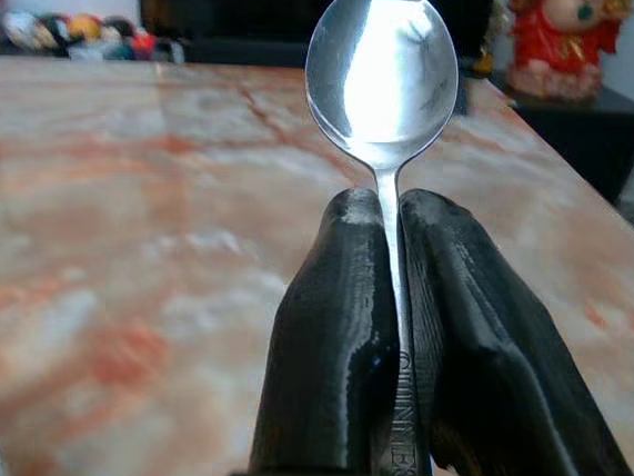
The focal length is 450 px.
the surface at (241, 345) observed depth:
24.0 cm.
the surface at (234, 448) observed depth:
19.2 cm.
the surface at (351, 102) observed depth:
11.8 cm.
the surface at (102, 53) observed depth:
126.8 cm.
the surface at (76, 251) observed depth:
30.3 cm.
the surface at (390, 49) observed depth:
11.7 cm.
